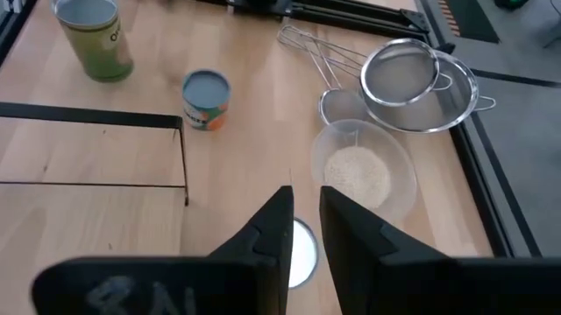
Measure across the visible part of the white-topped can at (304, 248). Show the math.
Real size ≈ 5.4 cm
Opposite edges: (302, 283), (307, 224)
Size in the image = √((307 - 302)² + (283 - 224)²) = 59 px
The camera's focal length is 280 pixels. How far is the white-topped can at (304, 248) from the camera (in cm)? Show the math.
Distance = focal length × real size / size in the image = 280 × 5.4 / 59 = 25.6 cm
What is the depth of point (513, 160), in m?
1.71
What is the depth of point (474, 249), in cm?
42.2
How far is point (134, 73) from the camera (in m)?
0.43
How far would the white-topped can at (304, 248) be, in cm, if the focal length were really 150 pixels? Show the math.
Distance = focal length × real size / size in the image = 150 × 5.4 / 59 = 13.7 cm
